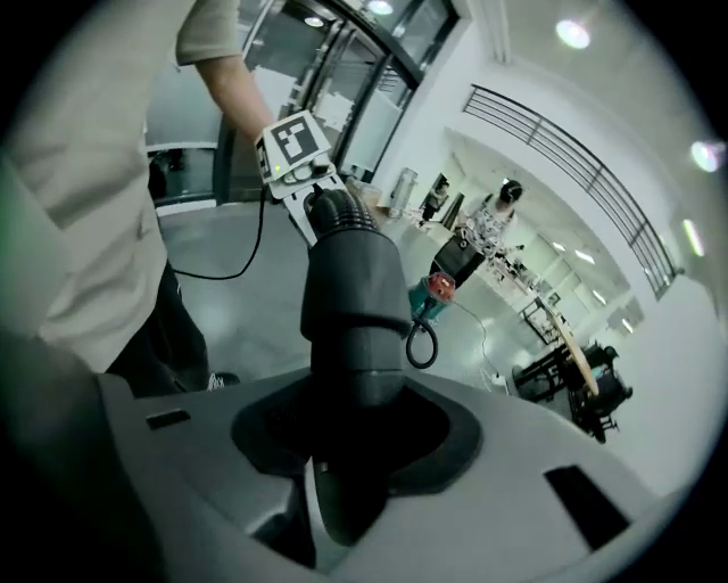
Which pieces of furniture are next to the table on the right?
Black chairs.
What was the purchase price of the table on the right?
The price of the table cannot be determined from the photo.
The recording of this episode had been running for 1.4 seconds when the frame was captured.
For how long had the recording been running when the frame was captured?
1.4 seconds.
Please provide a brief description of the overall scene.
The photo is a wide-angle view of a bright indoor space with white walls, glass doors and a raised area behind a railing. A person in a light-coloured shirt stands close by on the left, and other people are visible in the background. A large dark device fills the foreground, and there is a table with black chairs on the right.
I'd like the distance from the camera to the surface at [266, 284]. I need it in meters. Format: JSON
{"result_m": 1.19}
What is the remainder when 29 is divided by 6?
The remainder when 29 is divided by 6 is 5.
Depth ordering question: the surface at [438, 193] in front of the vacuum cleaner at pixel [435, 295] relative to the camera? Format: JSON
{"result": false}
